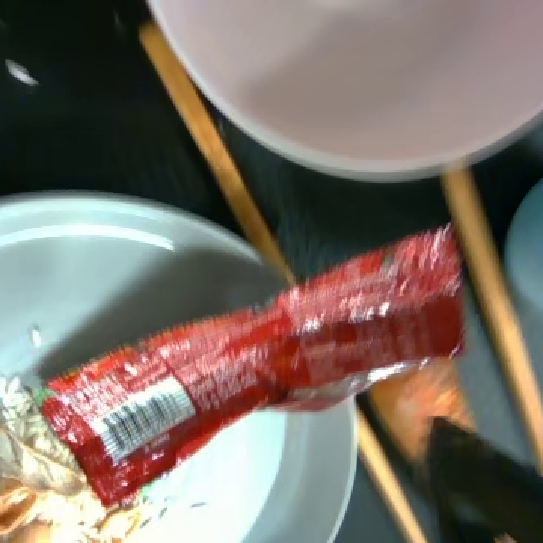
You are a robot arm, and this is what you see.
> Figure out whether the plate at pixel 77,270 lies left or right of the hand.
The answer is left.
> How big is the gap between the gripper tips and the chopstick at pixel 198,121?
Looks like 10.4 cm.
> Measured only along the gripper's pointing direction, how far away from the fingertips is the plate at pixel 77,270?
It's 7.3 cm.
